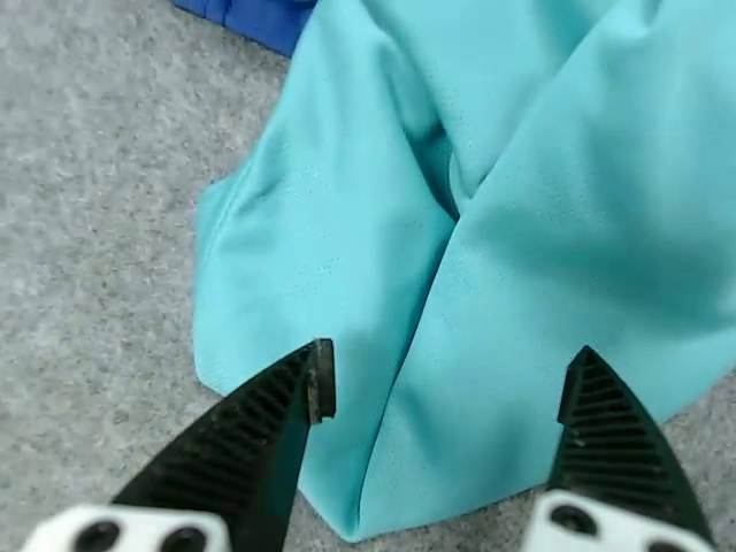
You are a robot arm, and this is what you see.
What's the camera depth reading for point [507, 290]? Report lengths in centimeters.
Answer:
13.3 cm
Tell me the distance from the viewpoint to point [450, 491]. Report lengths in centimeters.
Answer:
14.8 cm
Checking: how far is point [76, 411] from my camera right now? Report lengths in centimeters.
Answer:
15.2 cm
